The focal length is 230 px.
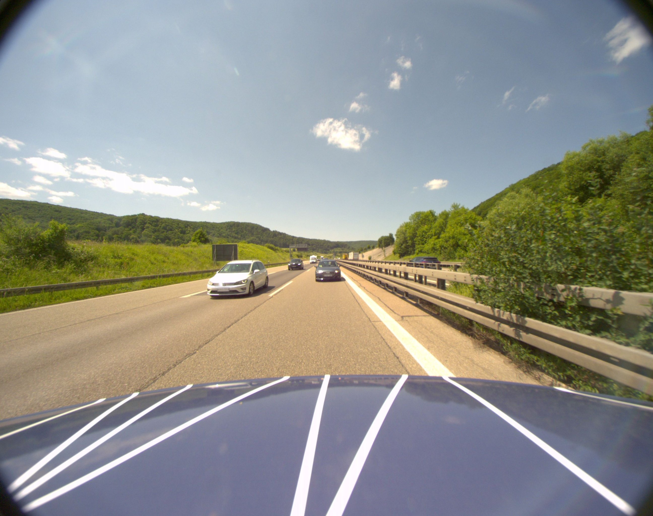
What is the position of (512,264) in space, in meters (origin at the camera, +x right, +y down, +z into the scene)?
(2.46, 0.05, 3.05)

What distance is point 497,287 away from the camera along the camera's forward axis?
3.13 metres

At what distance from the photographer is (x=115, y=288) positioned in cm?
1261

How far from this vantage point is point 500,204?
95.2ft

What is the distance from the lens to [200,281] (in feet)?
62.8

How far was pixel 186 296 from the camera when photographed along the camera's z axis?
36.4 ft

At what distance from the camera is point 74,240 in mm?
16569

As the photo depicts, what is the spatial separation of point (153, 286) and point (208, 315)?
1087 centimetres

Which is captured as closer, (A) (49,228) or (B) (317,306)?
(B) (317,306)

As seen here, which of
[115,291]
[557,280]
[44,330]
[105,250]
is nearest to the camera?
[557,280]

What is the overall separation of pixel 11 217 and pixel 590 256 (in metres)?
23.6

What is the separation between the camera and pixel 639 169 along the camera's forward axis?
19.8 m

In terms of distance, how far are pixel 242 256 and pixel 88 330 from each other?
40457 millimetres

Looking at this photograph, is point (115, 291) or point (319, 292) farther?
point (115, 291)

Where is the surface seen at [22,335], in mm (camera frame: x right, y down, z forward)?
(-7590, 1861, 5693)

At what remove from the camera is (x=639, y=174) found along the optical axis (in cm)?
1944

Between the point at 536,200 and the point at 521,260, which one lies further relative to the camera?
the point at 536,200

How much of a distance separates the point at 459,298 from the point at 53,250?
22.2 meters

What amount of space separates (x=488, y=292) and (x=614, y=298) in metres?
1.33

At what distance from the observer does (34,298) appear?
9.28 metres

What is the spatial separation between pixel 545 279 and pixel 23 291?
18524mm

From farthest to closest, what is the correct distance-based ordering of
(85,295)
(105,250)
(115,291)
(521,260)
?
(105,250)
(115,291)
(85,295)
(521,260)

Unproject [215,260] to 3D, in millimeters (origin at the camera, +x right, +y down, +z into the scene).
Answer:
(-15787, -43, 32112)
